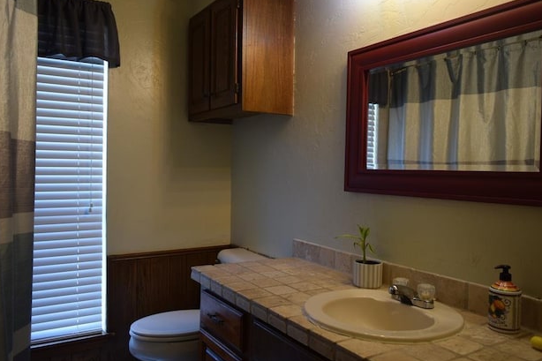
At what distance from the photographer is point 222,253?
2.49m

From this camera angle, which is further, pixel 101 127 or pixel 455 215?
pixel 101 127

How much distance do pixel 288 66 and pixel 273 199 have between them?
70 centimetres

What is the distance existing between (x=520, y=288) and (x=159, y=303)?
77.2 inches

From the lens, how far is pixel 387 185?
63.2 inches

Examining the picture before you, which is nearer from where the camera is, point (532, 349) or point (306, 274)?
point (532, 349)

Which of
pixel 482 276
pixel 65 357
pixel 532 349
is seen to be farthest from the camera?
pixel 65 357

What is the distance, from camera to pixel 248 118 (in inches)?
101

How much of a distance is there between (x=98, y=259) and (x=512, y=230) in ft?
6.81

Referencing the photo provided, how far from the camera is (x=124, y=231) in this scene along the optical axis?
2.47 m

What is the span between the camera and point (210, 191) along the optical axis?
274 cm

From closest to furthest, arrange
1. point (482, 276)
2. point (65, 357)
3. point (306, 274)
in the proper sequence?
point (482, 276) → point (306, 274) → point (65, 357)

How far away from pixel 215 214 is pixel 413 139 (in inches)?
61.0

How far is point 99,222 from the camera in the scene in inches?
95.4

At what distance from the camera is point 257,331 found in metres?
1.40

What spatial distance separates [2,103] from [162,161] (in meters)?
1.40

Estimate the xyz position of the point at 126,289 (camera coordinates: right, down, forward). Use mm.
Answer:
(-824, 620, 2454)

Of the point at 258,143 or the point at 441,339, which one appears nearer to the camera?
the point at 441,339

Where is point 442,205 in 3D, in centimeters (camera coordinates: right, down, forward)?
(57, 8, 142)

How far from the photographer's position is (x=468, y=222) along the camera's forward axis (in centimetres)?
134

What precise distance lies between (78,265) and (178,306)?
25.0 inches

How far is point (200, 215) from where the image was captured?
2.71 m

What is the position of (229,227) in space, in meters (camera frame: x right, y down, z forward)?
(-0.27, 0.31, 2.80)
